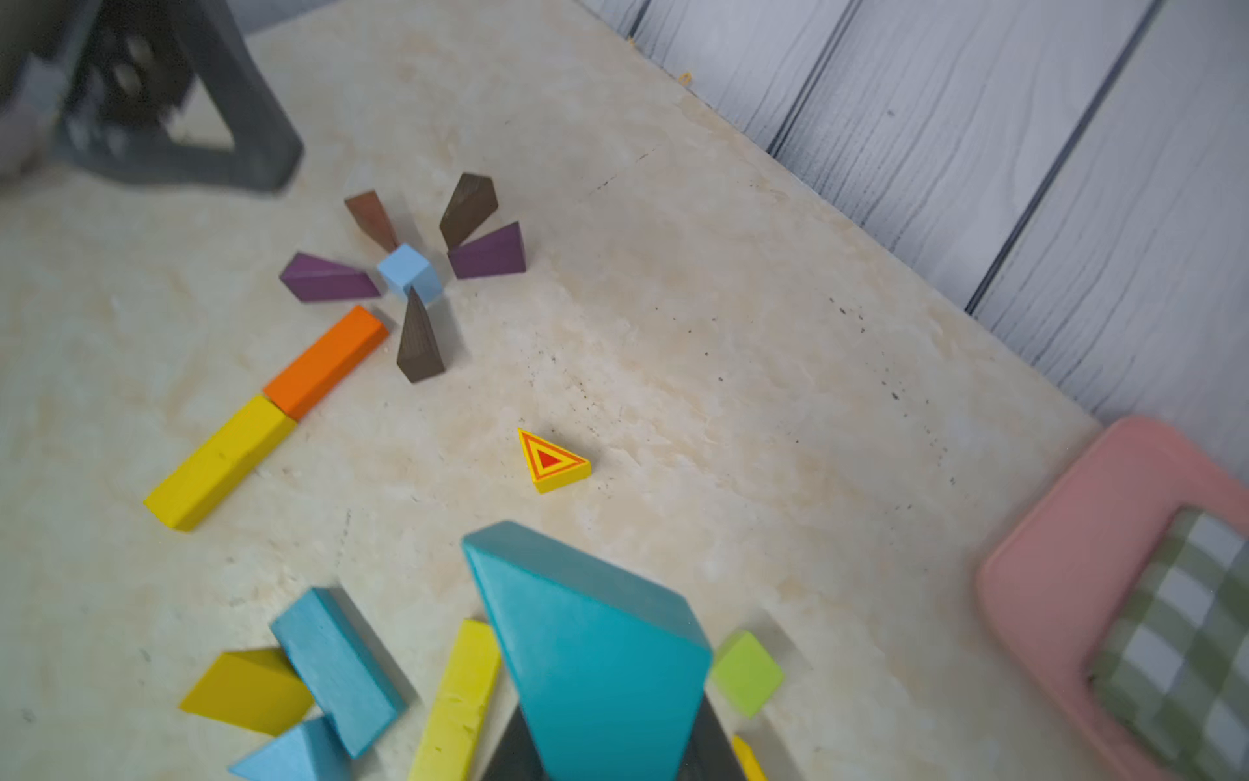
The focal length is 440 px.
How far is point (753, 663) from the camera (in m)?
0.239
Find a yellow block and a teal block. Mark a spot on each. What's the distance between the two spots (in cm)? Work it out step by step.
Yellow block: pixel (210, 473), depth ≈ 28.8 cm
Teal block: pixel (609, 614), depth ≈ 6.4 cm
Offset in the image plane ≈ 26.7 cm
Depth offset = 28.8 − 6.4 = 22.4 cm
Straight-line distance = √(offset in the image plane² + depth offset²) = √(26.7² + 22.4²) = 34.9 cm
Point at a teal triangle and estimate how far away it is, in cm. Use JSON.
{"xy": [306, 755], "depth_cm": 22.2}
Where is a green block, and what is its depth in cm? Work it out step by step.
Location: (748, 676)
Edges: (721, 692), (768, 654)
Apparent span = √((768 − 721)² + (692 − 654)²) = 60 px
Physical span ≈ 3.2 cm
Depth = focal length × physical span / apparent span = 440 × 3.2 / 60 = 23.5 cm
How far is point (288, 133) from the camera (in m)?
0.120
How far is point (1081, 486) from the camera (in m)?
0.311
